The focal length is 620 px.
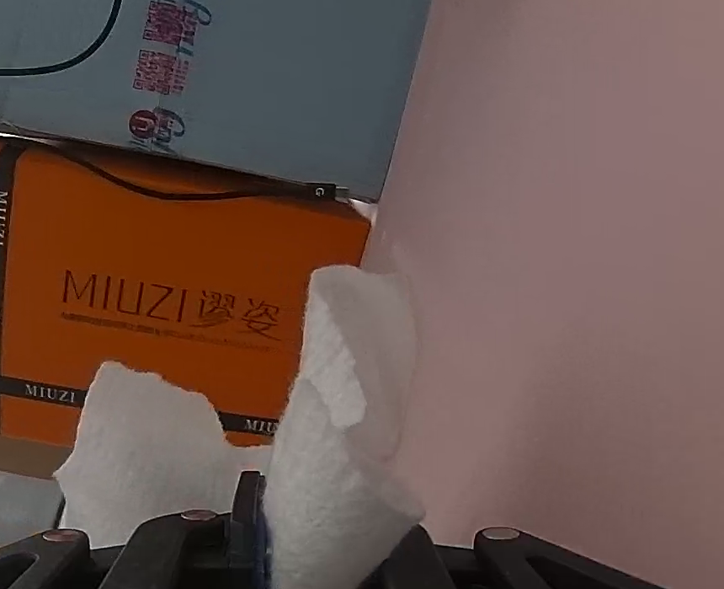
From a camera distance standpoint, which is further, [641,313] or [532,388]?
[532,388]

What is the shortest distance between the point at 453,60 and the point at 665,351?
0.721ft

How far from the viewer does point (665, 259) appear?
0.14 metres

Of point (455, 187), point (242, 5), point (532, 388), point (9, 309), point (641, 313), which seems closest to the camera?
point (641, 313)

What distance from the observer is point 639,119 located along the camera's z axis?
0.16 m

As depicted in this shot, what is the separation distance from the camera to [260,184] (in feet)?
1.28

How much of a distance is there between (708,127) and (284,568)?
132mm

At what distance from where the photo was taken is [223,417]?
0.44 metres

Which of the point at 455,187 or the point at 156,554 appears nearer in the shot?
the point at 156,554

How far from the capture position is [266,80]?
36.2 centimetres

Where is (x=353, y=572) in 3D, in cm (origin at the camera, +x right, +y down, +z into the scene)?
(0.0, 3.7, 7.9)

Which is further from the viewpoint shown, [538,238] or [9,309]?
[9,309]

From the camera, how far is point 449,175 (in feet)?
0.97

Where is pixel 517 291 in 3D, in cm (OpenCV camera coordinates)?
(5.4, -0.1, 21.5)

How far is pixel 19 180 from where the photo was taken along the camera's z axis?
1.142ft

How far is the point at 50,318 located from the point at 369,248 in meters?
0.22

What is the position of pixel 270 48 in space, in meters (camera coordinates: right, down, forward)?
(-0.051, -0.148, 0.355)

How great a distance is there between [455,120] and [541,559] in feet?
0.82

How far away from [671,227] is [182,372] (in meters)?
0.35

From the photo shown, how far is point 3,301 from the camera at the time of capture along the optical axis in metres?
0.37

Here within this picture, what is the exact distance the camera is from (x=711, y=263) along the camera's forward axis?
0.411 ft

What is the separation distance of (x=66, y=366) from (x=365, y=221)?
229 mm

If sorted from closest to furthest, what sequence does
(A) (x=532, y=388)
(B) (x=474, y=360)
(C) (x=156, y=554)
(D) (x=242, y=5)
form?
(C) (x=156, y=554)
(A) (x=532, y=388)
(B) (x=474, y=360)
(D) (x=242, y=5)
